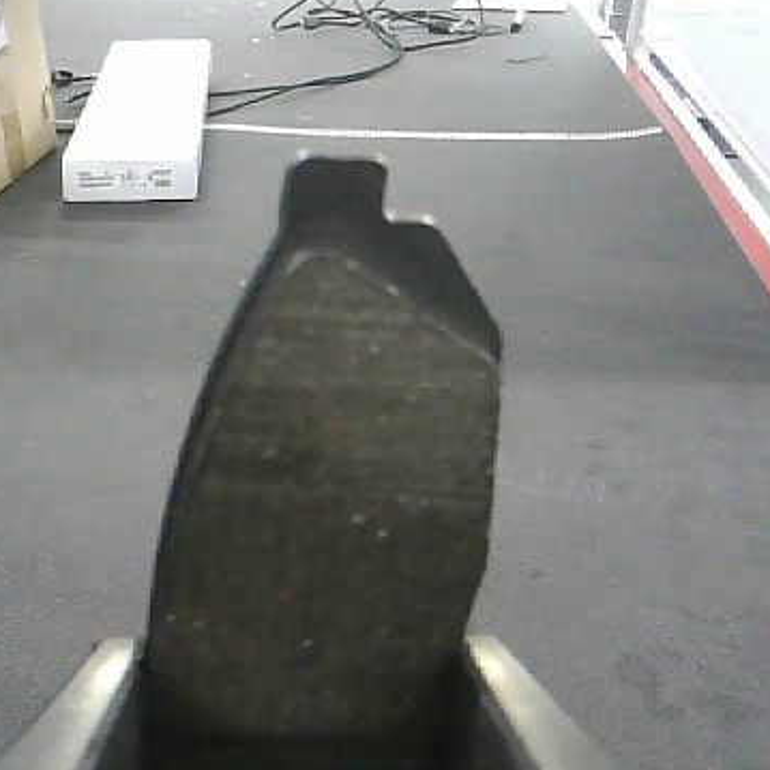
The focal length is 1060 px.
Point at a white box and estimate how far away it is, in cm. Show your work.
Pixel: (131, 151)
Opposite edges: (80, 120), (202, 120)
Span in pixels = 202 − 80 = 122 px
Real span ≈ 13.6 cm
Distance = focal length × real span ÷ span in pixels = 1060 × 13.6 ÷ 122 = 118.2 cm
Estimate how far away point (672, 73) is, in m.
1.532
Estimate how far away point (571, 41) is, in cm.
175.7
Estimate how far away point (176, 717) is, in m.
0.120
